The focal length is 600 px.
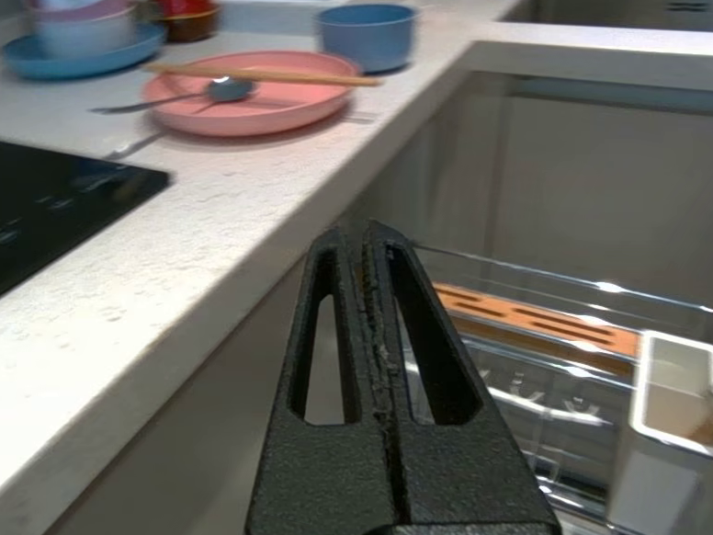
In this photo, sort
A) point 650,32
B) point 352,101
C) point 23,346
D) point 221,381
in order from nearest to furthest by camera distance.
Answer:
point 23,346 → point 221,381 → point 352,101 → point 650,32

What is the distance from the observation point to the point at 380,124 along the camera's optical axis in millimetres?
496

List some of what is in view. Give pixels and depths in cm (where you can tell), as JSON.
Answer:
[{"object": "plate", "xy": [265, 113]}, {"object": "rack", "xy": [549, 330], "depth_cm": 70.4}]

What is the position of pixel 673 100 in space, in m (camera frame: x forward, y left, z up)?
(0.721, -0.365, 0.193)

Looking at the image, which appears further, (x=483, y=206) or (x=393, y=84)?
(x=483, y=206)

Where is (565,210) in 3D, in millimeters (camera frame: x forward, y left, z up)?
(847, -283, 77)

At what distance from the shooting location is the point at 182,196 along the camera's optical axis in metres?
0.39

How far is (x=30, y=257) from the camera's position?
321 mm

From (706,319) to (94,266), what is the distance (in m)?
0.82

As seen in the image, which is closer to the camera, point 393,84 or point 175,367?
point 175,367

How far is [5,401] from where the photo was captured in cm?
24.3

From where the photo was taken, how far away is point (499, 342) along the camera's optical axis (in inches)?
28.73

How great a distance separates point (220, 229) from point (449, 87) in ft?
1.33

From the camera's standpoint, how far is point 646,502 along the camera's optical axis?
0.63m

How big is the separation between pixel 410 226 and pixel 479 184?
11.6 centimetres

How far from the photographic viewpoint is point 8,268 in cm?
31.4

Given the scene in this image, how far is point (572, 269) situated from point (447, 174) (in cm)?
23.1

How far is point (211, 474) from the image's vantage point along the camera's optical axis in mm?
409
